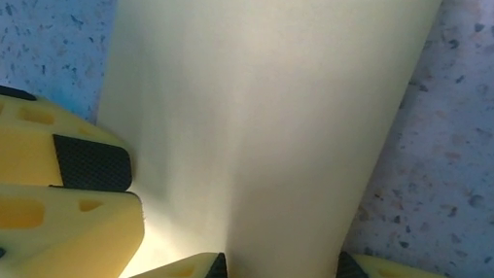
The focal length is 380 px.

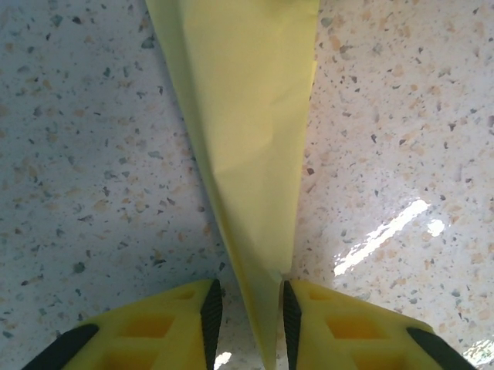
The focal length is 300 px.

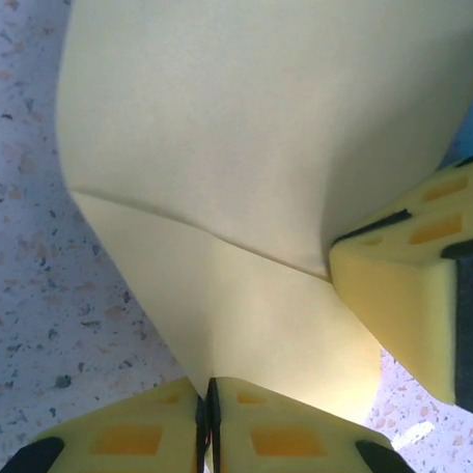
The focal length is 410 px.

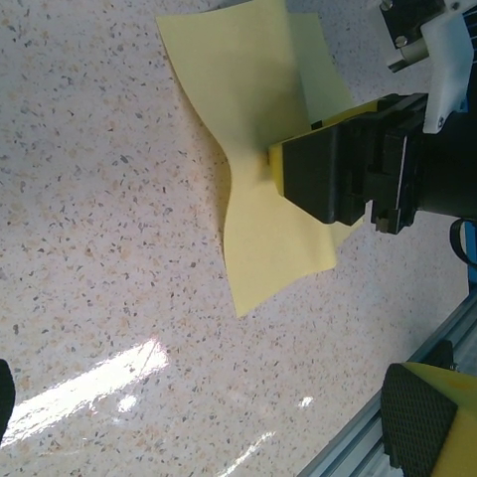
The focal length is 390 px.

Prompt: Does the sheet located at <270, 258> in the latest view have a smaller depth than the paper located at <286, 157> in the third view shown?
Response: No

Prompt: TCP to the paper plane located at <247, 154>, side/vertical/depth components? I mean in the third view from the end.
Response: Left 0.001 m; up 0.041 m; forward 0.013 m

